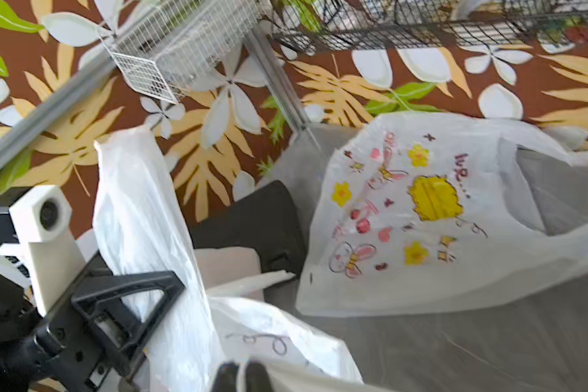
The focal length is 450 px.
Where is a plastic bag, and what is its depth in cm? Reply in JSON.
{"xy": [427, 227], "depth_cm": 66.6}
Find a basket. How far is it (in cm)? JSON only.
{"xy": [197, 24], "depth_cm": 80.2}
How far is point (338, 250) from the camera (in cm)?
72.1
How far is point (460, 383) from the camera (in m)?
0.51
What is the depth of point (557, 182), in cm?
61.7
